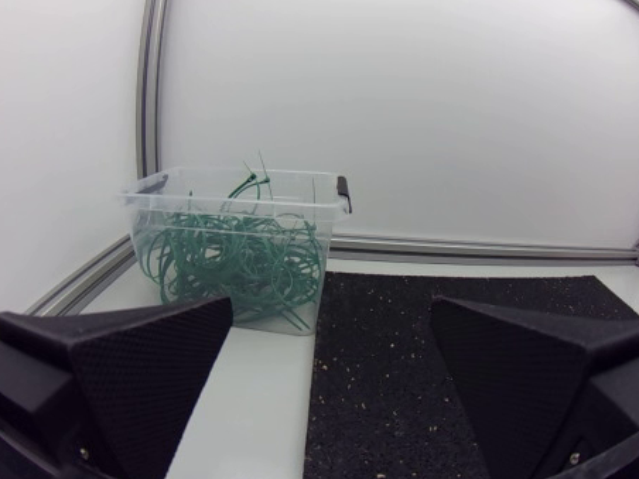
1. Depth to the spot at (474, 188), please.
59.9 centimeters
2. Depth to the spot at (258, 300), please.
37.2 centimeters
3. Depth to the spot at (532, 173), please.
57.8 centimeters
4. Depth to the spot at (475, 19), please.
46.4 centimeters
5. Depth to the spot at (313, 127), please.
57.4 centimeters
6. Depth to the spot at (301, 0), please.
47.8 centimeters
